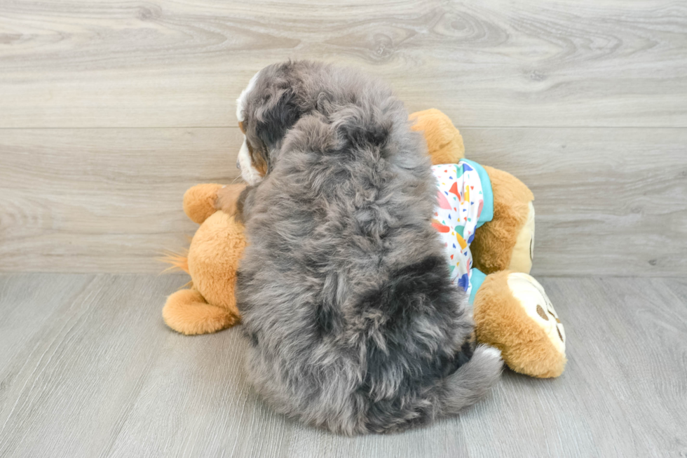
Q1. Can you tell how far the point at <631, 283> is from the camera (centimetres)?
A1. ~68.9 centimetres

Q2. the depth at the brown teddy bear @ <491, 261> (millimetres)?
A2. ~616 millimetres

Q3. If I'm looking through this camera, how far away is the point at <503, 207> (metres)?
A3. ~0.597 metres

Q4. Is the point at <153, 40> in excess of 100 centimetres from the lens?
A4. no

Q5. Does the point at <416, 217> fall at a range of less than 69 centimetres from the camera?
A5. yes

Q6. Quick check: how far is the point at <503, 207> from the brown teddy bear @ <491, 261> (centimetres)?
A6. ~5.3 centimetres

